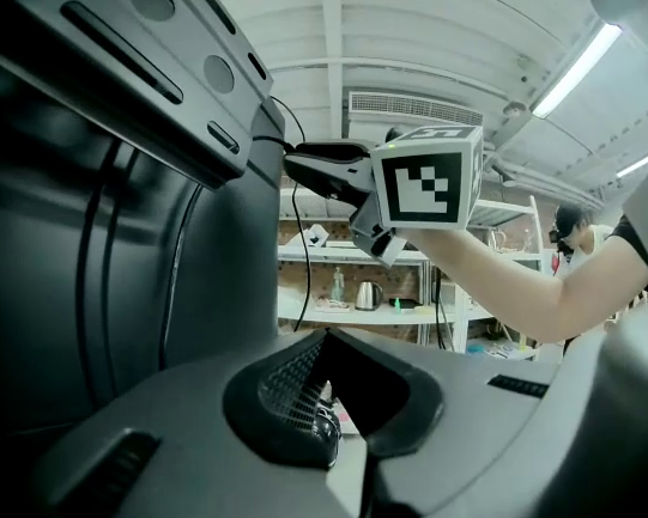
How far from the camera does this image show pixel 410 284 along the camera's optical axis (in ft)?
5.771

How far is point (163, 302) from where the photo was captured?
0.420ft

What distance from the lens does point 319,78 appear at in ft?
3.672

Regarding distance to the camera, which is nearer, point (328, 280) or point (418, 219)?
point (418, 219)

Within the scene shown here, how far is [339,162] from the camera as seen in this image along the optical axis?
0.527 feet

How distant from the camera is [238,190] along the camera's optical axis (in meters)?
0.227

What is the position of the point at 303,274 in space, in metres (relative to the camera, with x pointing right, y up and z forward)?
(-0.207, -0.161, 1.847)

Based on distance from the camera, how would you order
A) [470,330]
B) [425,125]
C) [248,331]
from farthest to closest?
1. [470,330]
2. [425,125]
3. [248,331]

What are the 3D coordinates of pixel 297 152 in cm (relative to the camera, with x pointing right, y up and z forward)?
(-3.3, 13.0, 19.7)

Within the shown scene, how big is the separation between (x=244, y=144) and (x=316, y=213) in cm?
167.7

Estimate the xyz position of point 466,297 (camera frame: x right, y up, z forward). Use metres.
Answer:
(0.987, -0.288, 1.066)

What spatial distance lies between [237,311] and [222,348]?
0.050m

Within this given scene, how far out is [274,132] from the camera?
0.319 metres

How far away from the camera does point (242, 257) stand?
234mm

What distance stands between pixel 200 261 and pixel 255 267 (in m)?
0.097

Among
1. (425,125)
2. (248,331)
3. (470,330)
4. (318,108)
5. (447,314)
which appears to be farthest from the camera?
(470,330)

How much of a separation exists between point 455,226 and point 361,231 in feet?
0.268

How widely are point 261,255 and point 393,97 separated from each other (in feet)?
5.439

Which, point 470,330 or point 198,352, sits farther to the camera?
point 470,330

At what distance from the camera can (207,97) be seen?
0.075 metres

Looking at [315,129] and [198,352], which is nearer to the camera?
[198,352]

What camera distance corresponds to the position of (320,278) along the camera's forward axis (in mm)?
1827

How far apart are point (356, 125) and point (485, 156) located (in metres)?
1.506
